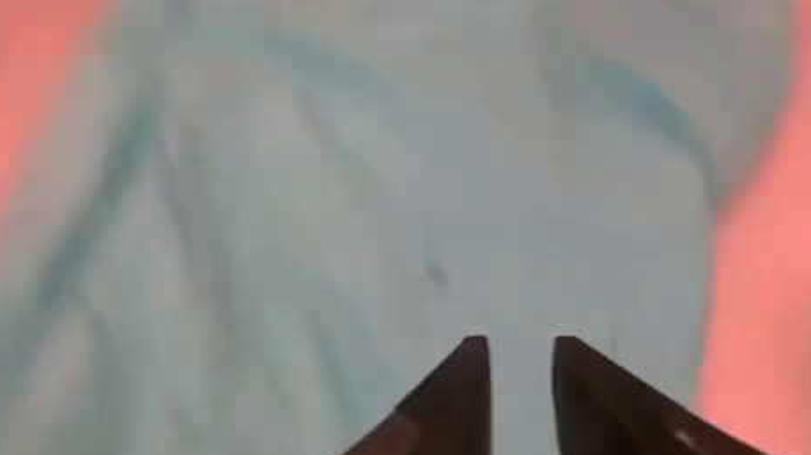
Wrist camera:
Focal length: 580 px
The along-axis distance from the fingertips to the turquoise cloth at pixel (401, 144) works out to 17cm.
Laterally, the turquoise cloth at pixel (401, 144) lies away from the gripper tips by 4cm left.
